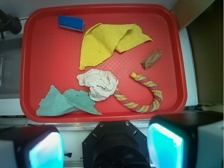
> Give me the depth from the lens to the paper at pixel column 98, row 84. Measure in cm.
25 cm
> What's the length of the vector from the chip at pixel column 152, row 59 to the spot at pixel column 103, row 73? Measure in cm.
13 cm
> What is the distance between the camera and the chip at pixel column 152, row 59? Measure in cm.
29 cm
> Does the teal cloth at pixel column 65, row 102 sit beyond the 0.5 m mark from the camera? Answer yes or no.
no
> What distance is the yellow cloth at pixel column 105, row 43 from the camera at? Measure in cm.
29 cm
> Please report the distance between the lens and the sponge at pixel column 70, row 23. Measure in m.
0.29 m
